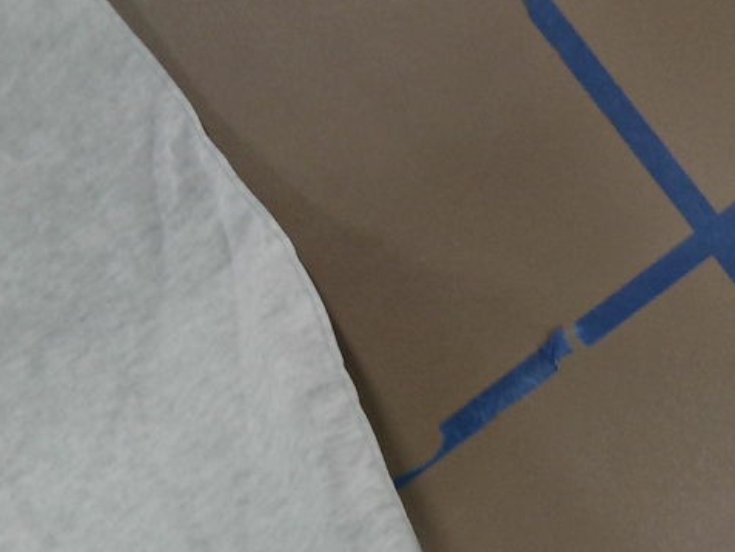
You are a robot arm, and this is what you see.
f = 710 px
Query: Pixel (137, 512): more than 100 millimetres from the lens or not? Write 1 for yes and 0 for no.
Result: 1
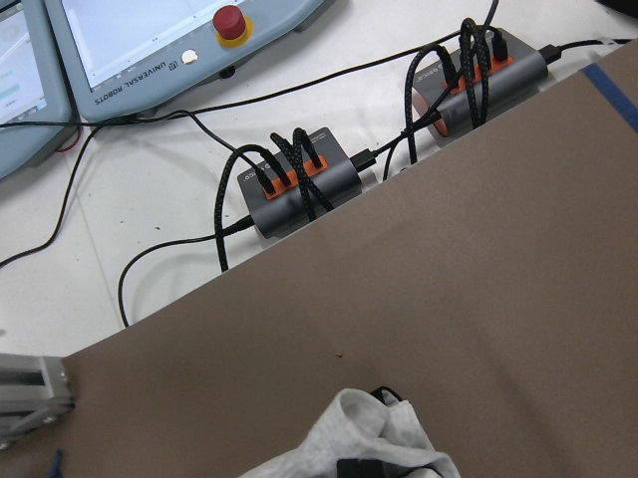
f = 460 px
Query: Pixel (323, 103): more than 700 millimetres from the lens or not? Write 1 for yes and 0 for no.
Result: 0
